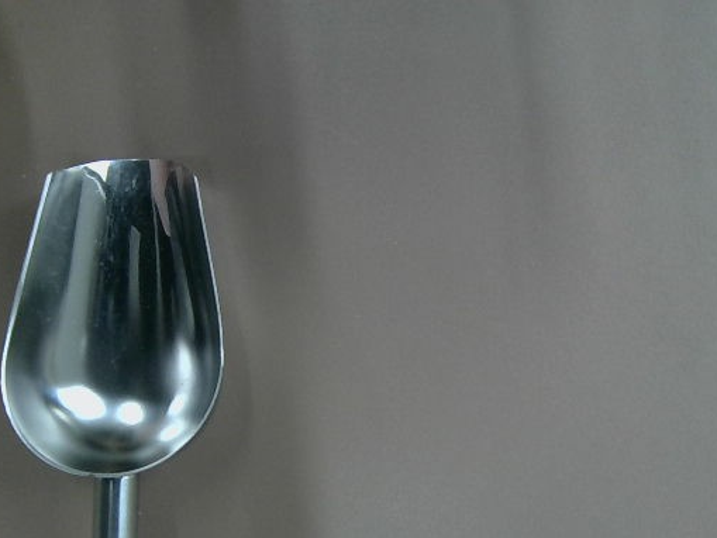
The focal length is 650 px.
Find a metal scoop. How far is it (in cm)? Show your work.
Location: (111, 365)
Edge pixels: (3, 392), (196, 432)
Size in pixels = √((196 − 3)² + (432 − 392)²) = 197 px
Physical size ≈ 8.6 cm
Distance from the camera = focal length × physical size / size in pixels = 650 × 8.6 / 197 = 28.4 cm
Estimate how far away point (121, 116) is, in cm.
31.5
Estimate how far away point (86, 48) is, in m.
0.31
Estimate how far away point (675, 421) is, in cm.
32.3
